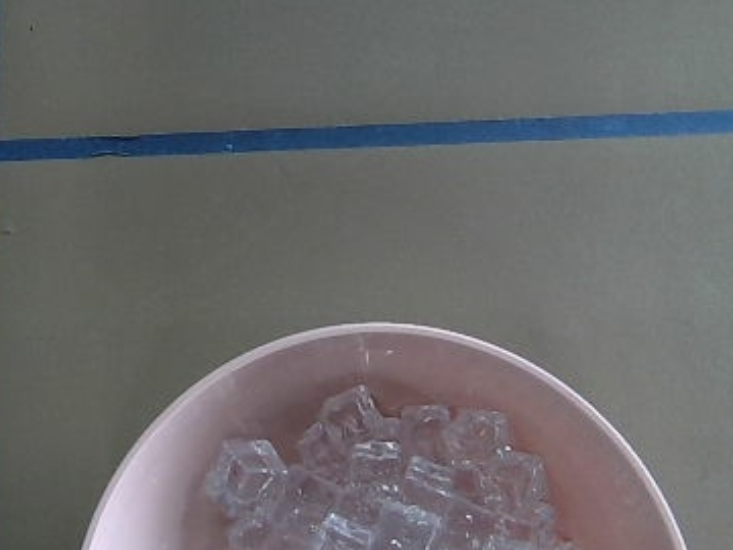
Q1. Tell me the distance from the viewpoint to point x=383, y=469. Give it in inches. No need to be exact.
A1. 14 in.

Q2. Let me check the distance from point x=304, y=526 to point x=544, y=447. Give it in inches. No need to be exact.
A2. 4 in.

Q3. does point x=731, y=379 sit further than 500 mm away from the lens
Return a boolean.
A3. False

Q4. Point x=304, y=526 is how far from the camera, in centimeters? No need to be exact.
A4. 36 cm.

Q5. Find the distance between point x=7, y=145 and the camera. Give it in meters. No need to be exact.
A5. 0.42 m.

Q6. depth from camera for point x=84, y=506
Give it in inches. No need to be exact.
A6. 16 in.

